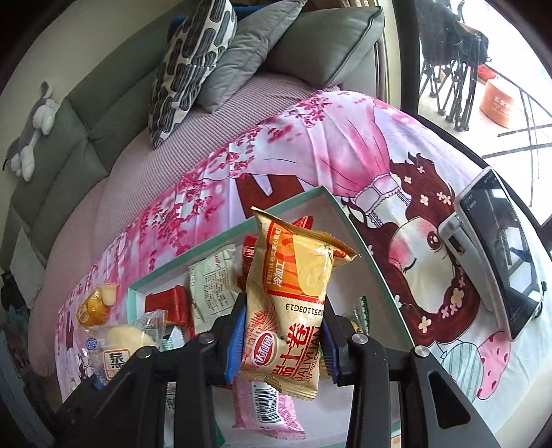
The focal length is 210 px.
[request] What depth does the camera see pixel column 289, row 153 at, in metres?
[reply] 0.284 metres
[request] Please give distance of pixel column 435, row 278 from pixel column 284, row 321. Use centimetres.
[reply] 15.8 centimetres
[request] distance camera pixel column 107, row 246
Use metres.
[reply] 0.390 metres
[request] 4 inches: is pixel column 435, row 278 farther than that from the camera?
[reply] yes
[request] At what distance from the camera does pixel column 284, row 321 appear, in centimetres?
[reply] 9.2 centimetres
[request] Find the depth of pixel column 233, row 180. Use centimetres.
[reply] 29.9 centimetres
